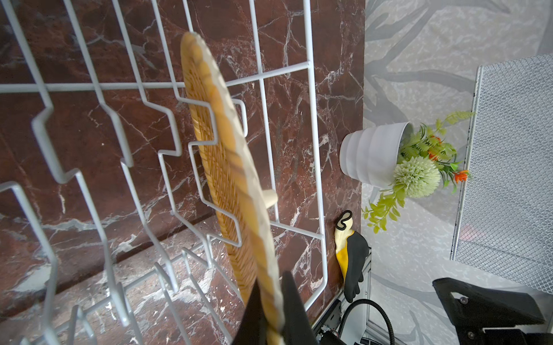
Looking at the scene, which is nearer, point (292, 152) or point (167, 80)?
point (167, 80)

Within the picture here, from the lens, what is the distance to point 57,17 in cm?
13.2

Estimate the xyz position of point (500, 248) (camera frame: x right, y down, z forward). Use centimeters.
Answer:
(48.0, 15.4, 41.3)

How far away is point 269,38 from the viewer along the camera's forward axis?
0.852 ft

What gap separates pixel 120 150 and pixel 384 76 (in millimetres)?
582

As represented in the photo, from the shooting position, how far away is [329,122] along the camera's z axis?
0.39m

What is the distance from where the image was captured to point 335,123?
0.40 metres

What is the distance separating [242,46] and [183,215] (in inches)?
7.70

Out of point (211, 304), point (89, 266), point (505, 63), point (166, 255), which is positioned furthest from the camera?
point (505, 63)

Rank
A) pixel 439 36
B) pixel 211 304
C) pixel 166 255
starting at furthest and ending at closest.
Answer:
pixel 439 36 → pixel 211 304 → pixel 166 255

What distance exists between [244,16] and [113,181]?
21.6 centimetres

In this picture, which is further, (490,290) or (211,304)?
(211,304)

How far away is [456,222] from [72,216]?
55.7 centimetres

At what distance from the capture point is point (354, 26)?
0.41 m

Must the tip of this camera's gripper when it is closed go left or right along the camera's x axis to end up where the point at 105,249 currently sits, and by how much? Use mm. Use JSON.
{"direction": "left", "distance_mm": 144}

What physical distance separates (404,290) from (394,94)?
54.8cm

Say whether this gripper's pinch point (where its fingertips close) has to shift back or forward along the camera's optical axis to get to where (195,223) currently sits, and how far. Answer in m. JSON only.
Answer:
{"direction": "forward", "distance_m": 0.122}

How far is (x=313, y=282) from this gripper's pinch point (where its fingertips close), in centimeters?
37.2

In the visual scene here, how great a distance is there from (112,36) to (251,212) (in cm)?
19.0

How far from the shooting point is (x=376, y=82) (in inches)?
20.60

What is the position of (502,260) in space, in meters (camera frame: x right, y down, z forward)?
(0.485, 0.178, 0.414)

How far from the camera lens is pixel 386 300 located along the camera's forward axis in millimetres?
647

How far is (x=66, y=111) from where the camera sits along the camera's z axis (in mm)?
140

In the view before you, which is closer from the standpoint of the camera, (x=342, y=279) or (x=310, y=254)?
(x=310, y=254)

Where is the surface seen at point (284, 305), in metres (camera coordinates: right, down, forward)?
(0.003, 0.047, 0.073)

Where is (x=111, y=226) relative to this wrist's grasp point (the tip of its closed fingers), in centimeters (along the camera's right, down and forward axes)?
(-14.0, -0.7, 7.0)

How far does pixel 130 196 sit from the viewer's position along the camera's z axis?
0.17 meters
